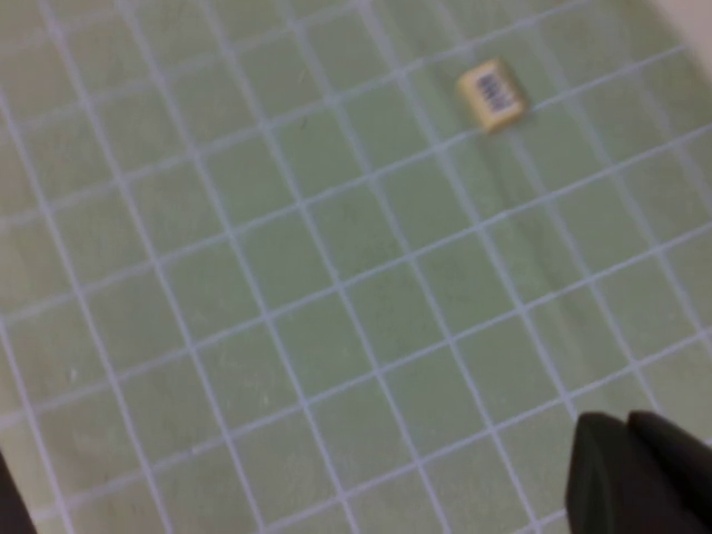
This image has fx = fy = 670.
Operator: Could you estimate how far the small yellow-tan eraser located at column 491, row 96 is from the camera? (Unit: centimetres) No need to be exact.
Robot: Approximately 37 centimetres
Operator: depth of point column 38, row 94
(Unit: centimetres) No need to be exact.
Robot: Approximately 36 centimetres
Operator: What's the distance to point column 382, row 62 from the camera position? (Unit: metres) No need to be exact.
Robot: Approximately 0.37 metres
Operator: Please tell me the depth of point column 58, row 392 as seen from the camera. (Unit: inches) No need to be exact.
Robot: Approximately 13 inches
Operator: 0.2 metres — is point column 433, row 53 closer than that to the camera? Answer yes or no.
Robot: No
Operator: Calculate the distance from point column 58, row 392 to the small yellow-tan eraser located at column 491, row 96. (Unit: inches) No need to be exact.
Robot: Approximately 11 inches
